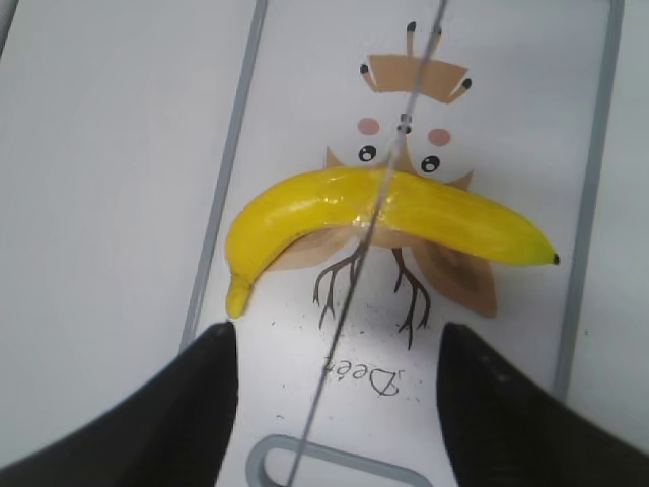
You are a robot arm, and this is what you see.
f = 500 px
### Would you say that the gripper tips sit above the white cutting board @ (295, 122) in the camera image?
No.

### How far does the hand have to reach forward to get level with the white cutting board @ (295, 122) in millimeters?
Something like 218 mm.

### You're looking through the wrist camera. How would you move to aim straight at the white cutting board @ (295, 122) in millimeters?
About 24 mm left and 26 mm up.

